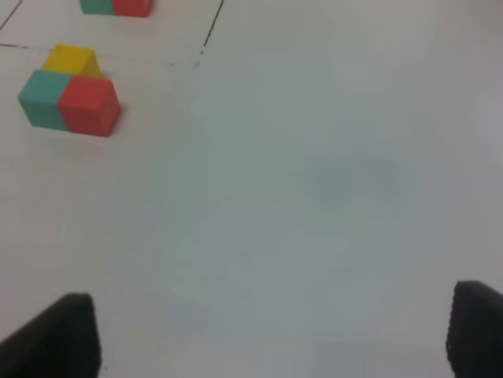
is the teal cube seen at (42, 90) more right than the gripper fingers no
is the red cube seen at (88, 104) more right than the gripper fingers no
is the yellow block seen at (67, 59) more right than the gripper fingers no
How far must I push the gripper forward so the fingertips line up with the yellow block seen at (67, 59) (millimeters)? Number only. 379
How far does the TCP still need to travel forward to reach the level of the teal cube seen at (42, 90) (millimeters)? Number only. 336
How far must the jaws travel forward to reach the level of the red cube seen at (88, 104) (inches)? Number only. 12.7
